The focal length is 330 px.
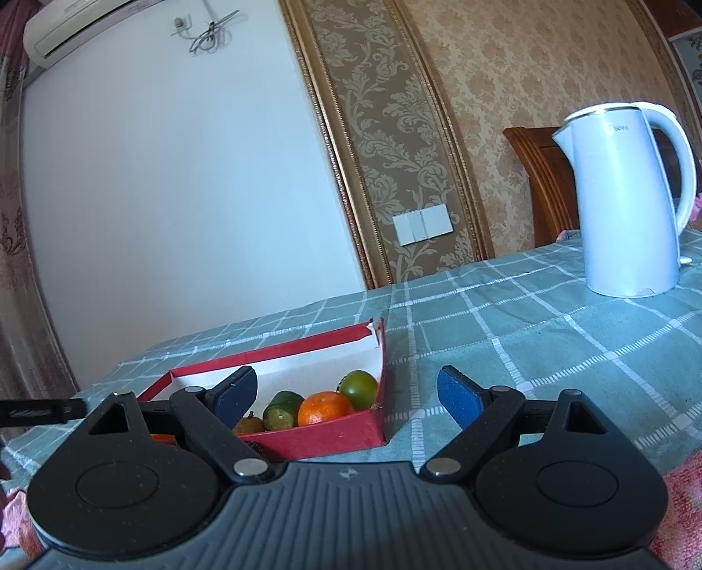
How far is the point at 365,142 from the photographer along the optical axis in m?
0.882

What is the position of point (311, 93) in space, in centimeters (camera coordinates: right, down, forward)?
(-10.7, -58.1, 83.2)

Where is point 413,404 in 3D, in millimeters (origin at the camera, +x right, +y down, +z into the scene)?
(55, 94, 258)

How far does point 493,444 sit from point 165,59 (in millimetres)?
1366

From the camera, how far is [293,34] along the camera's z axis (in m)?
0.797

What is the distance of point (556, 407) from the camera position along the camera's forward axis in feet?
0.236

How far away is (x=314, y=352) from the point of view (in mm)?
401

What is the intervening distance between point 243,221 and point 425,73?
75.6cm

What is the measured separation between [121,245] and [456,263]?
110.6 centimetres

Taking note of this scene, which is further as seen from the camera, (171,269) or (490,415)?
(171,269)

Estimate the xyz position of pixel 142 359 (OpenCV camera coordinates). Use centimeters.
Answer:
(-50.2, 16.4, 67.6)

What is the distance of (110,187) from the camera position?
880 mm

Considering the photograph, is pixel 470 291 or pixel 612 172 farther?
pixel 470 291

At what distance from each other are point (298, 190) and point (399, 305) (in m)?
0.584

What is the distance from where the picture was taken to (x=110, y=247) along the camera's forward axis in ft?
2.983

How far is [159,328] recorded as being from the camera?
0.972 metres

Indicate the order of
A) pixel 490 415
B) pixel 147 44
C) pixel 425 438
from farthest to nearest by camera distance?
pixel 147 44, pixel 425 438, pixel 490 415

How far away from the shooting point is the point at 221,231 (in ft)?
3.134

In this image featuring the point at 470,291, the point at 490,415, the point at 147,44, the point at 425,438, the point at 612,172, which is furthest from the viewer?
the point at 147,44

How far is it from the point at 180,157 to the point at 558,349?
109.8 cm

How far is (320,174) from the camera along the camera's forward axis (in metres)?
0.962

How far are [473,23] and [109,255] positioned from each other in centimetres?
161.8

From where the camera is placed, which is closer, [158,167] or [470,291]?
[470,291]
